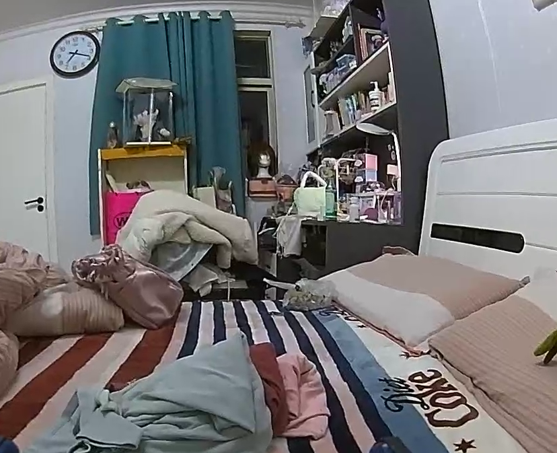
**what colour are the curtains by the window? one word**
Teal

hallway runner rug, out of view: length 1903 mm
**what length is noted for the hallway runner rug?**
The hallway runner rug is noted as 1903 mm long.

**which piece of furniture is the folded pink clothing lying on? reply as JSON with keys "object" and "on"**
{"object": "folded pink clothing", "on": "bed"}

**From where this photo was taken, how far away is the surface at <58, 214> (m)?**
2.90m.

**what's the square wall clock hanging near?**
The wall clock is round, not square, and it hangs near the top of the curtain.

